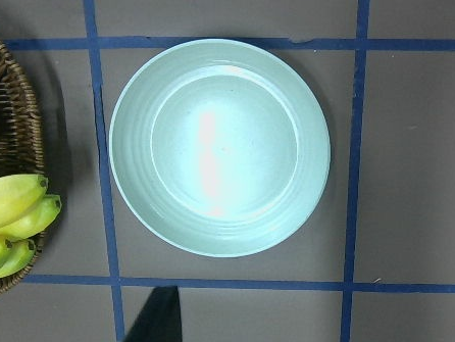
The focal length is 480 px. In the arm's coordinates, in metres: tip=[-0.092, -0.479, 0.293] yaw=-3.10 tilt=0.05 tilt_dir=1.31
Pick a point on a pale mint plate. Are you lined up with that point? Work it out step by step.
Pale mint plate: at (220, 144)
Where the gripper would land: (313, 141)
Offset right in the image ≈ -0.085 m
Offset up in the image ≈ -0.003 m
Image right, in the arm's axes = (cos(yaw), sin(yaw)) = (cos(-3.10), sin(-3.10)) = (-0.999, -0.042)
Image up, in the arm's axes = (-sin(yaw), cos(yaw)) = (0.042, -0.999)
Move = offset right × image right + offset up × image up = -0.085 × (-0.999, -0.042) + (-0.003) × (0.042, -0.999) = (0.085, 0.007) m
Target = tip + move = (-0.092, -0.479) + (0.085, 0.007) = (-0.007, -0.472) m
Length of the move = √(0.085² + 0.007²) = 0.085 m
Lined up (within 0.02 m)? 0.085 ≥ 0.02, so no
